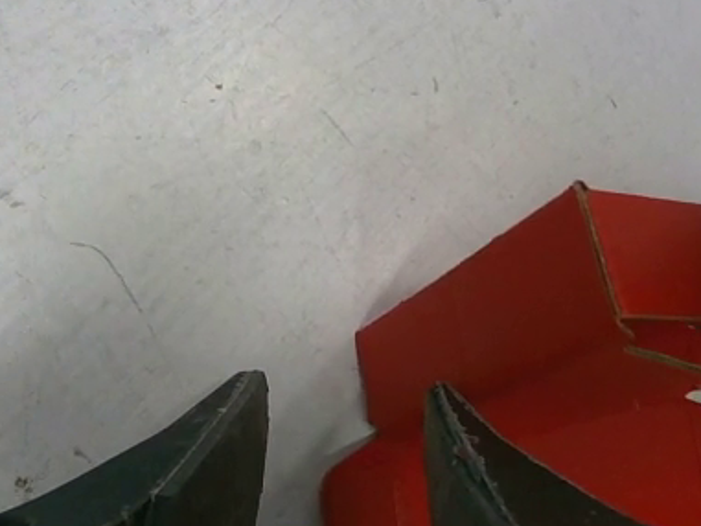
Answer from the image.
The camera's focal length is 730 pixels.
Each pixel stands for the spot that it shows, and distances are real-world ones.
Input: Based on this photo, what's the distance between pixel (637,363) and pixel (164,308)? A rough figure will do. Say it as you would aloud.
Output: ninety-eight millimetres
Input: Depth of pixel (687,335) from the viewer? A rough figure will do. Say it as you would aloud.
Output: one hundred thirty-one millimetres
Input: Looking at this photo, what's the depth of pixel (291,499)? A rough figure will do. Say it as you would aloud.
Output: one hundred sixty-four millimetres
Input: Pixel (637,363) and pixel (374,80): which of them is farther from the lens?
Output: pixel (374,80)
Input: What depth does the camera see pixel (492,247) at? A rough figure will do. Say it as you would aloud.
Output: one hundred thirty-seven millimetres
